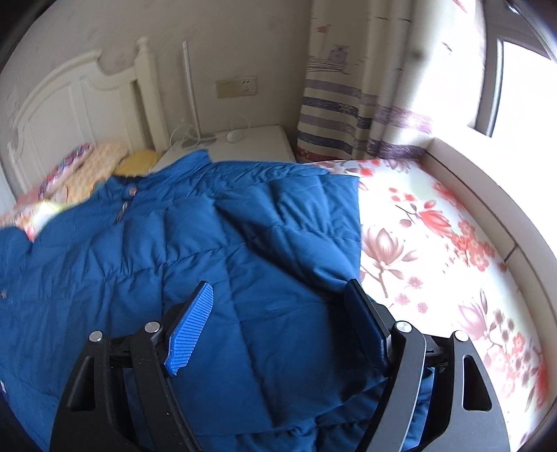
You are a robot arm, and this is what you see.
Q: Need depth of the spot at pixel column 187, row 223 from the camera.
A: Maybe 6.3 inches.
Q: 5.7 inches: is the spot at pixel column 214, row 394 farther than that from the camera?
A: no
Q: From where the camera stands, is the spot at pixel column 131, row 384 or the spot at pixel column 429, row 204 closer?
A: The spot at pixel column 131, row 384 is closer.
